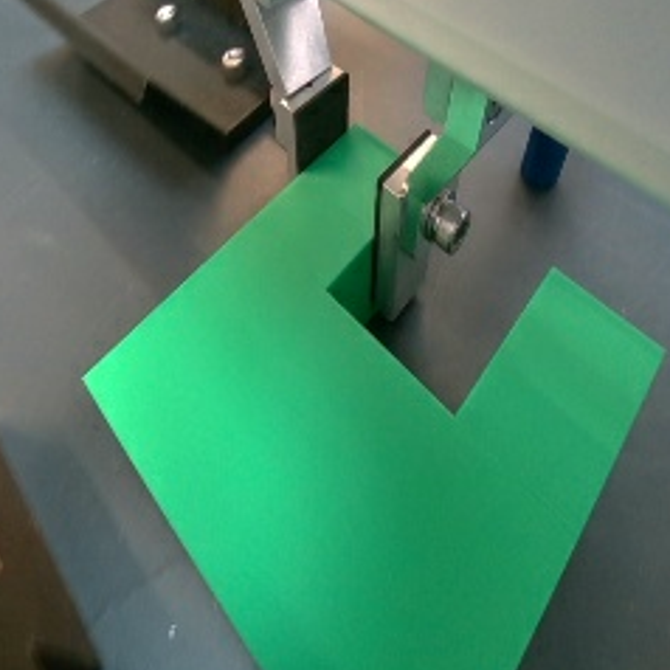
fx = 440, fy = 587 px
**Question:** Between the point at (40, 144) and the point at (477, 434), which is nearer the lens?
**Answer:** point at (477, 434)

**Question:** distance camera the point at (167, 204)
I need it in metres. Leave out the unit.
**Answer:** 0.174

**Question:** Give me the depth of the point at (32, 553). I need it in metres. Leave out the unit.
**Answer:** 0.105

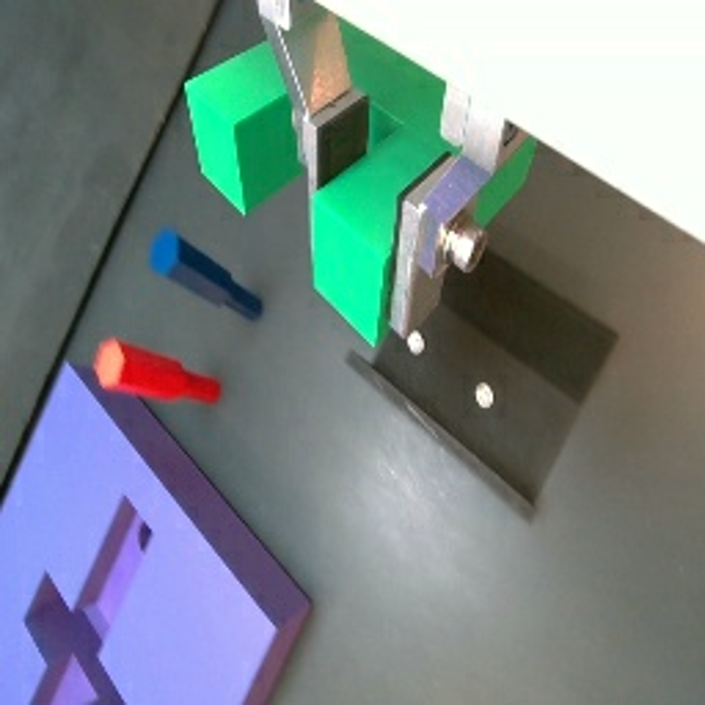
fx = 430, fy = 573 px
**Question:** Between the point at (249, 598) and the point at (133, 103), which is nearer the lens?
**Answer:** point at (249, 598)

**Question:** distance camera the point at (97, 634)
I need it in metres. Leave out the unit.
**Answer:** 0.338

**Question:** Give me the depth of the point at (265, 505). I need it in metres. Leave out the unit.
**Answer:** 0.318

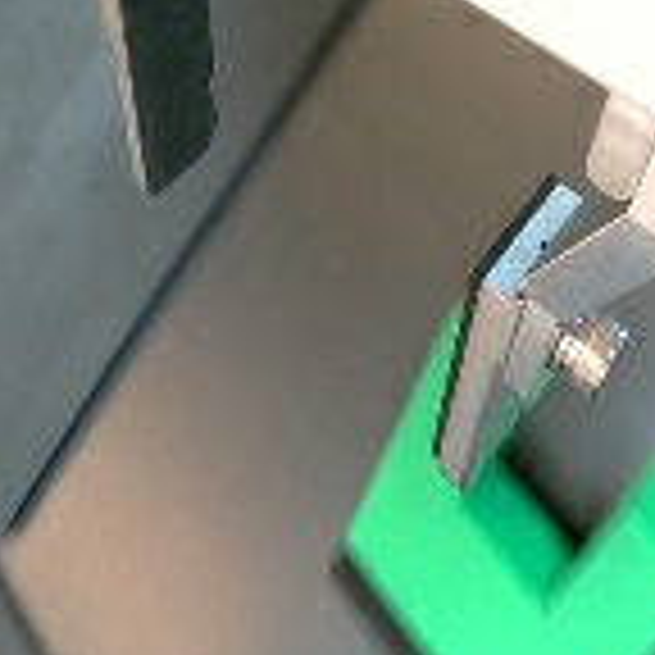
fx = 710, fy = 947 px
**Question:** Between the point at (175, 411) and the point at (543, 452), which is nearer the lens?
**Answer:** point at (543, 452)

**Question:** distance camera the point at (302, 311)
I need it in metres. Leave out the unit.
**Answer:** 0.357

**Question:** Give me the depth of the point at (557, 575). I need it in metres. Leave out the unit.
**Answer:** 0.257

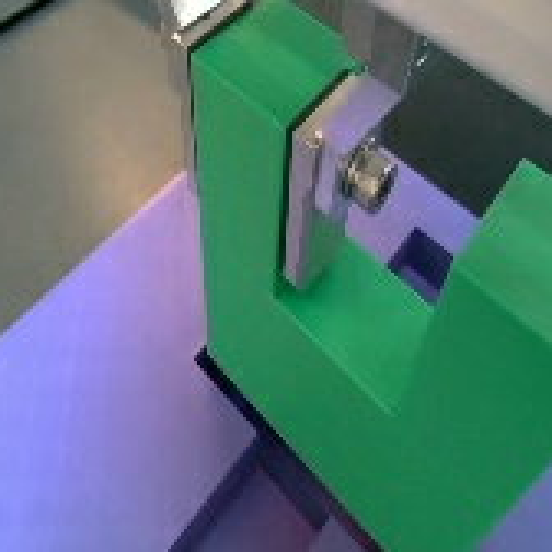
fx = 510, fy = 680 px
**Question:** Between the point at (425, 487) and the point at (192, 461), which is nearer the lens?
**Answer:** point at (425, 487)

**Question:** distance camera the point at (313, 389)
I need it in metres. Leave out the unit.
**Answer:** 0.155

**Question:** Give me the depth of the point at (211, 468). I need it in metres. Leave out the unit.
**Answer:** 0.180

